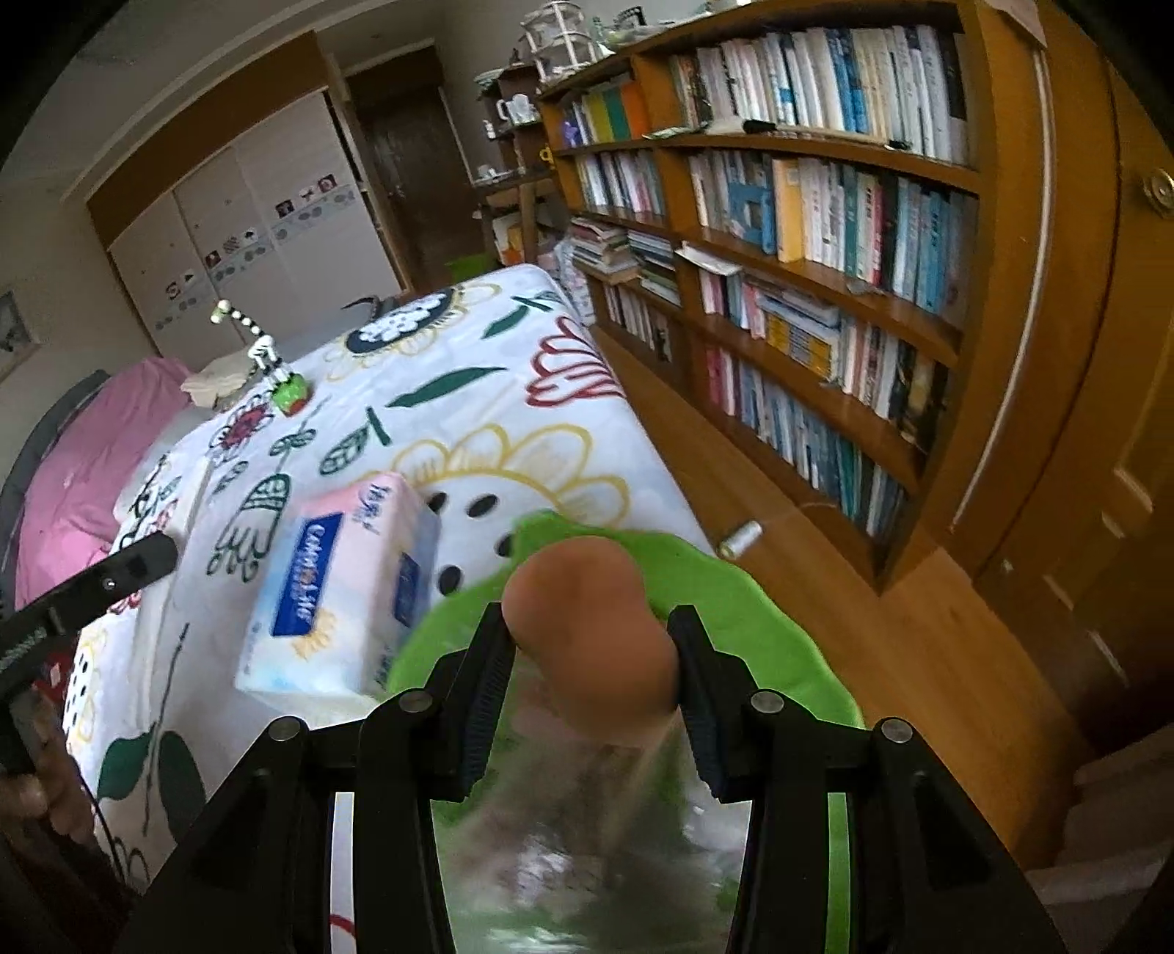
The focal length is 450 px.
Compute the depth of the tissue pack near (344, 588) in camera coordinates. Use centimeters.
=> 18.2 cm
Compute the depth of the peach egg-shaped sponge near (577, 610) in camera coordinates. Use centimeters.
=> 10.2 cm
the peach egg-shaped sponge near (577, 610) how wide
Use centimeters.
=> 3.0 cm
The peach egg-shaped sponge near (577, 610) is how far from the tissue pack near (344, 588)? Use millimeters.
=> 135 mm
